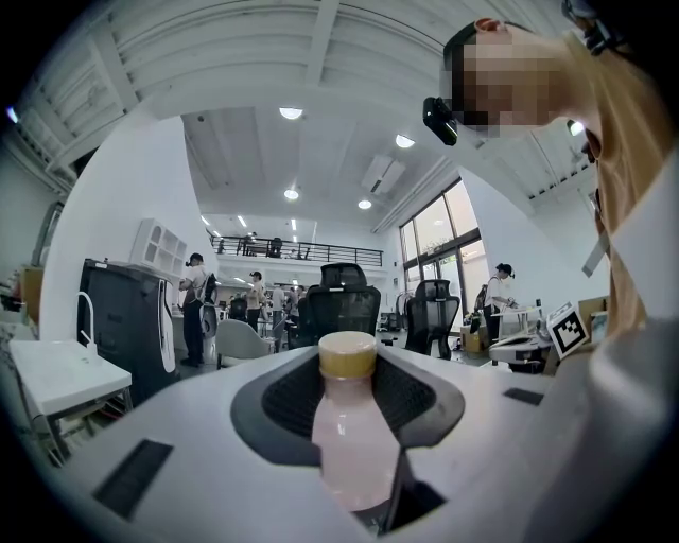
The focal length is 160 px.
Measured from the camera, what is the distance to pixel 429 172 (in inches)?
148.49

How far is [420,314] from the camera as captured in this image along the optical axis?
46.93 inches

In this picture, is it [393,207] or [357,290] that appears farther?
[393,207]

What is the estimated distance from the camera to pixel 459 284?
3.723 meters

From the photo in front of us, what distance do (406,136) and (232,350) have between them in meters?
2.212

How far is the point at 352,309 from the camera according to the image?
98.3cm

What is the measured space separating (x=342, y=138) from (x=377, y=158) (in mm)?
1163

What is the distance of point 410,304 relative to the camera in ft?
3.911

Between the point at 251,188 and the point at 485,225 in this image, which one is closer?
the point at 485,225

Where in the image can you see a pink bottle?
(350, 447)

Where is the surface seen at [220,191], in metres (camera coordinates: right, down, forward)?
(-4.767, -3.061, 5.012)

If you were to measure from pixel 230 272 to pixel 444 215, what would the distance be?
743.2 cm

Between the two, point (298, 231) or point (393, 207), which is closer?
point (393, 207)

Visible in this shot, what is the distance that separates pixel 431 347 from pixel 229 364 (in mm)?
1626

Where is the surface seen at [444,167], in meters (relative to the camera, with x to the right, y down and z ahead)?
(2.752, -2.780, 3.471)

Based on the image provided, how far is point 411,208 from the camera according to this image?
5135 millimetres

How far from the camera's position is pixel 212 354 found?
1857mm

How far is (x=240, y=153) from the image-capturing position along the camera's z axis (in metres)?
3.934
